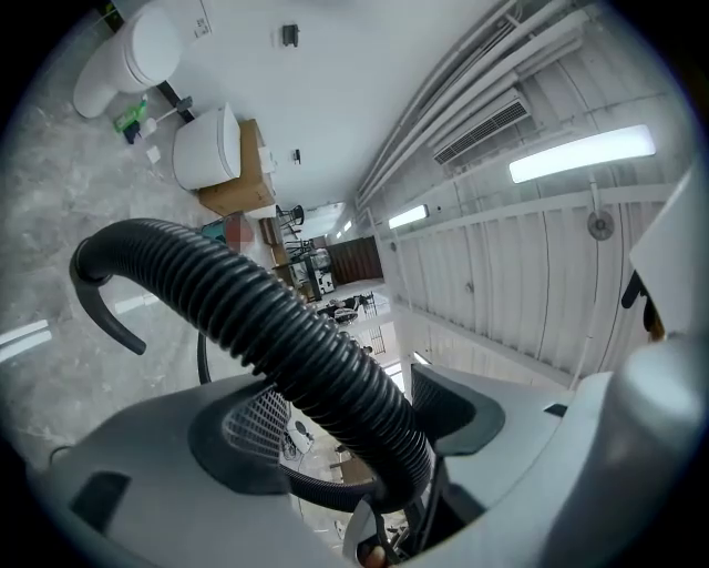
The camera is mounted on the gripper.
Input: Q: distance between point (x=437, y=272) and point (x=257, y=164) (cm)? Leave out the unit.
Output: 298.5
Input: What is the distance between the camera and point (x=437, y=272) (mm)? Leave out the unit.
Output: 2804
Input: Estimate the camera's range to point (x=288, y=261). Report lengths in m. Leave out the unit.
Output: 3.992
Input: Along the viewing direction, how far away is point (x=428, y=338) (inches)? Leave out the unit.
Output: 142.0
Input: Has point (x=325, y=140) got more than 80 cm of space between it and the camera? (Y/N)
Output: Y
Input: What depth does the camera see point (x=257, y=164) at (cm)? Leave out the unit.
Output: 121.1
